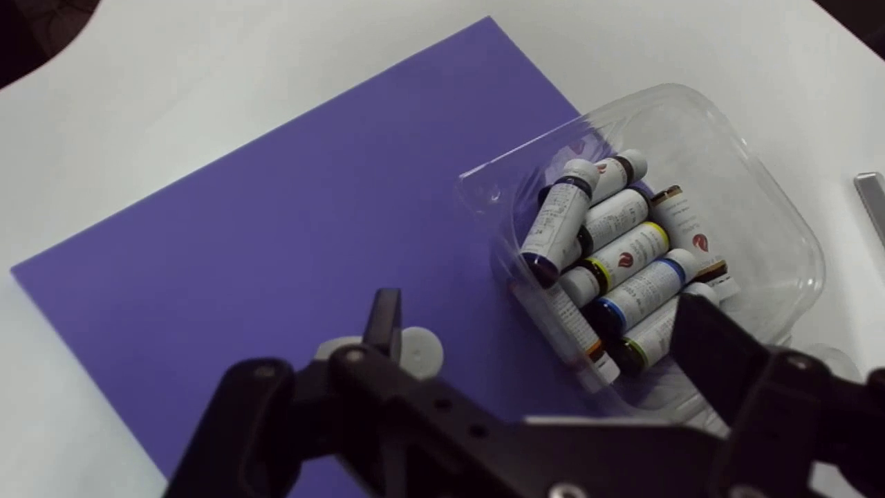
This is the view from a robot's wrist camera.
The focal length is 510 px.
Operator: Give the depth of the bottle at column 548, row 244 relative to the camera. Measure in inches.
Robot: 10.6 inches.
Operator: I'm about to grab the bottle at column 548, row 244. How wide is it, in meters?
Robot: Probably around 0.024 meters.
